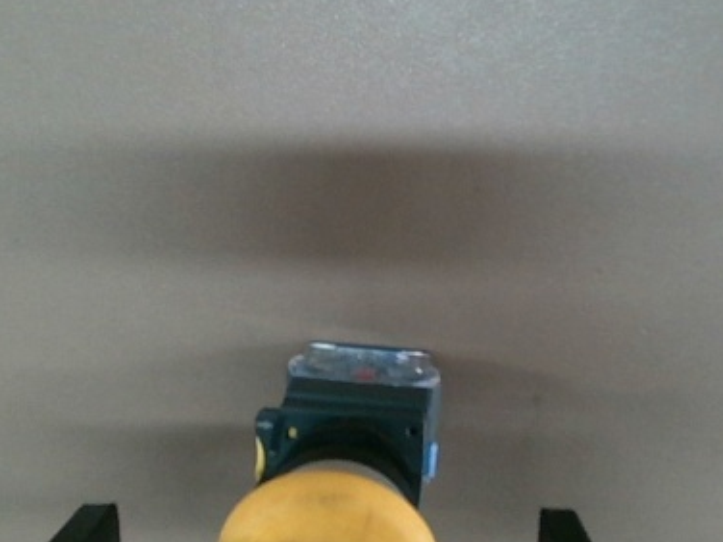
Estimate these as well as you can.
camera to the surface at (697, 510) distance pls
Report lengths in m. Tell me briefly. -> In this image, the depth of the surface at (697, 510) is roughly 0.20 m.
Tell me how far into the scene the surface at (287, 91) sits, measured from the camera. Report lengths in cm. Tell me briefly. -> The distance from the camera to the surface at (287, 91) is 18 cm.
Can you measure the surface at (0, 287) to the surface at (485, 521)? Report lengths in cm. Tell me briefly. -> A string stretched from the surface at (0, 287) to the surface at (485, 521) would measure 14 cm.
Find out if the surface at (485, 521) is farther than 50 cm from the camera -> no
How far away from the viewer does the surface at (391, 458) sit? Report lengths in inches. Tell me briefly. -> Seen from the camera, the surface at (391, 458) lies at a depth of 6 in.
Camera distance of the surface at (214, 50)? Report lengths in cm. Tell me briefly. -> In camera coordinates, the surface at (214, 50) has a depth of 18 cm.
